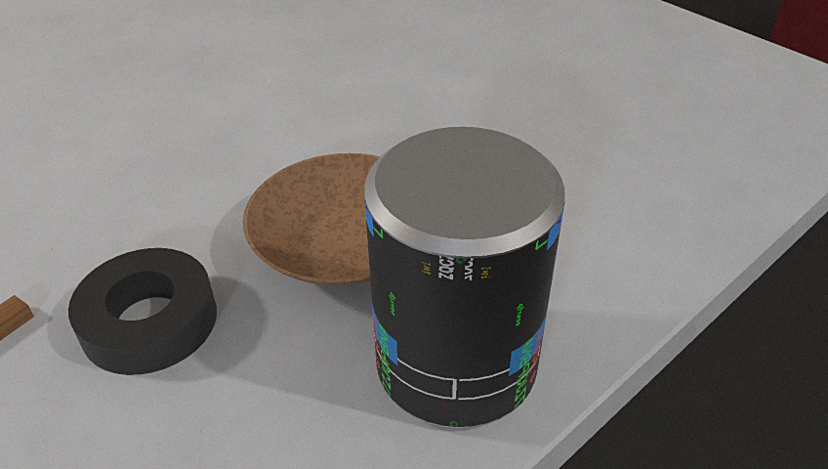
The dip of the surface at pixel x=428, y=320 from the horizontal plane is 90 degrees.
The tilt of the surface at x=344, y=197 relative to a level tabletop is 45 degrees.
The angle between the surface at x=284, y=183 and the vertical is 37 degrees.
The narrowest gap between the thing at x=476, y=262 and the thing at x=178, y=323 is 83 mm.
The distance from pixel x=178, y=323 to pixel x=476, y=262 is 162 mm.
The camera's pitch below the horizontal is 43 degrees.
